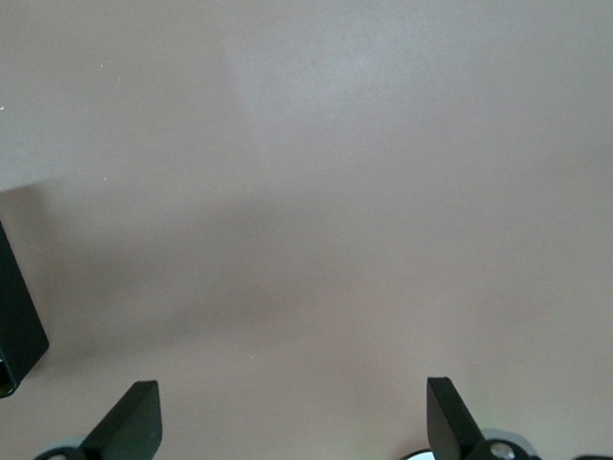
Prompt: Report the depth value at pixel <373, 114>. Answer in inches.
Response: 23.8

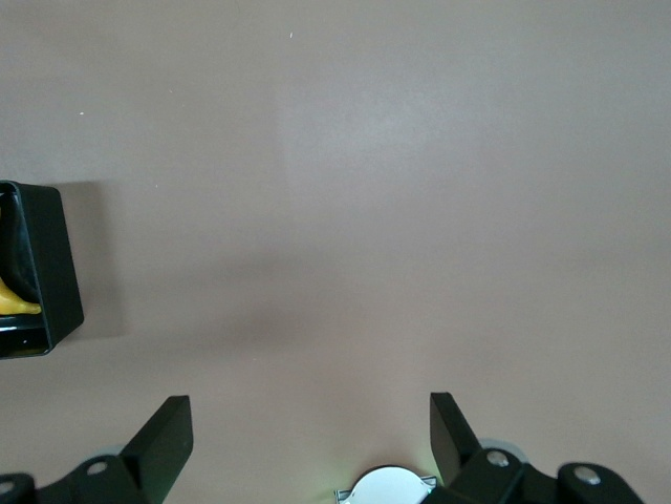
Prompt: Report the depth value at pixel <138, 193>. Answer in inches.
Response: 24.9

